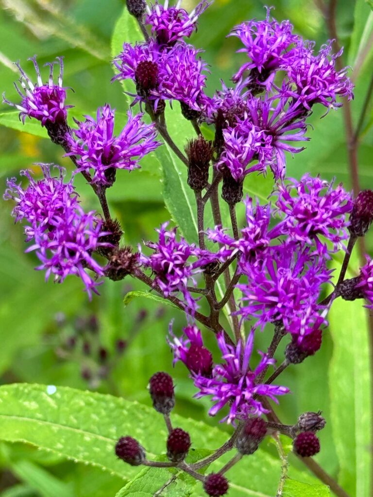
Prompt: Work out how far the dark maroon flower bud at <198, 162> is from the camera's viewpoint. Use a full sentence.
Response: Relative to the camera, the dark maroon flower bud at <198, 162> sits at a depth of 0.227m.

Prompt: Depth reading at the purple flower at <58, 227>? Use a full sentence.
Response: The purple flower at <58, 227> lies at roughly 0.218m from the camera.

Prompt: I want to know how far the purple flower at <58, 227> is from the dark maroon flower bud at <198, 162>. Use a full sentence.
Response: The actual distance between the purple flower at <58, 227> and the dark maroon flower bud at <198, 162> is close to 0.038m.

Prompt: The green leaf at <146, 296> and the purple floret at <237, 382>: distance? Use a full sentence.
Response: The real-world distance between the green leaf at <146, 296> and the purple floret at <237, 382> is approximately 0.029m.

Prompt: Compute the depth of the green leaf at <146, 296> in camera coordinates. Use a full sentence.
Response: From the lens, the green leaf at <146, 296> is about 0.215m away.

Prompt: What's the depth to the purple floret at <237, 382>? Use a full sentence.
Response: From where the picture was taken, the purple floret at <237, 382> is about 0.214m away.

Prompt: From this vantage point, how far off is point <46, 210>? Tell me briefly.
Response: The depth of point <46, 210> is 0.223m.

